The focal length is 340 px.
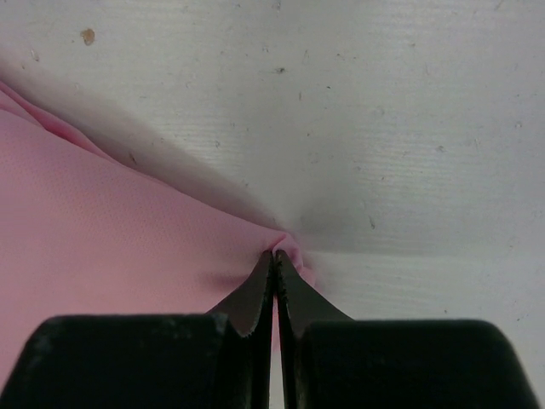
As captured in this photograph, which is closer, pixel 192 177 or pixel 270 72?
pixel 270 72

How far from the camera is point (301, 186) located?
0.453 ft

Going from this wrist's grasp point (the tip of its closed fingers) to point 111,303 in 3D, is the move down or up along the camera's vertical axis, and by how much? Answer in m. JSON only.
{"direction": "down", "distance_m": 0.030}

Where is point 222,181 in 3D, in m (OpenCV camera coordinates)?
(-0.024, -0.012, 0.141)

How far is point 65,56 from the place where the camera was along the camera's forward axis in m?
0.12

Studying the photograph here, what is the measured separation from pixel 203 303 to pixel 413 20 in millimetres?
145

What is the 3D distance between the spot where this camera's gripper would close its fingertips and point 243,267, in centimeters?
1.6

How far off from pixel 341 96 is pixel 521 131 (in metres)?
0.07

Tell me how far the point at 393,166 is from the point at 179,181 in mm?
88

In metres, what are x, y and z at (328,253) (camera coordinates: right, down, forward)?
(0.022, 0.020, 0.154)

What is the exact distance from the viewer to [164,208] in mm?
140

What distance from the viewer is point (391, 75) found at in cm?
11.3

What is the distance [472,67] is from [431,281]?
0.306 feet

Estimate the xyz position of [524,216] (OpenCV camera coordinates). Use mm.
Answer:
(99, 2, 134)

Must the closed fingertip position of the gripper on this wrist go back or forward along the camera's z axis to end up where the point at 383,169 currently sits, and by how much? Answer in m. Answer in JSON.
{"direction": "back", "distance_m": 0.019}

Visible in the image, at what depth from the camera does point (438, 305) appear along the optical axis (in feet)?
0.54

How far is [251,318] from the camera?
0.254ft

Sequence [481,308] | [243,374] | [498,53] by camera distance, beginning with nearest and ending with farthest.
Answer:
[243,374]
[498,53]
[481,308]

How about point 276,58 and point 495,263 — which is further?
point 495,263

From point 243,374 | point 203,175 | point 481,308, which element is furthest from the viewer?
point 481,308

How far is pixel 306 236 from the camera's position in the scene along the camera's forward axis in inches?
5.92

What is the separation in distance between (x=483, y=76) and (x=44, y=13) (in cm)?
15.1

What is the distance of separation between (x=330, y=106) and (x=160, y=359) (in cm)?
10.7

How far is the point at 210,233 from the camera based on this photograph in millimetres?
144

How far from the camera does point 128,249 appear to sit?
14.9cm

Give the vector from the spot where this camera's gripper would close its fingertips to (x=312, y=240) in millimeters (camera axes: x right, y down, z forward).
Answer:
(16, -4, 2)
